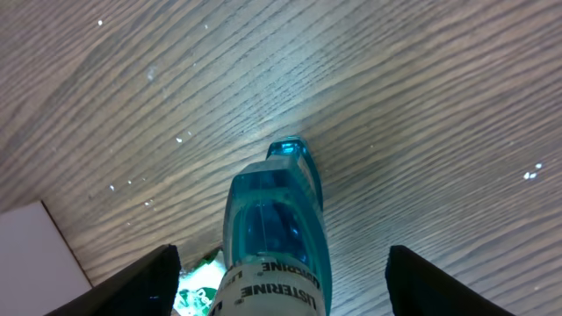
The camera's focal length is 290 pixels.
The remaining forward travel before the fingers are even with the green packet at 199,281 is 87 millimeters.
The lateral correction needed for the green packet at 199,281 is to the left.
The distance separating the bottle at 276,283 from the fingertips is 29 millimeters.
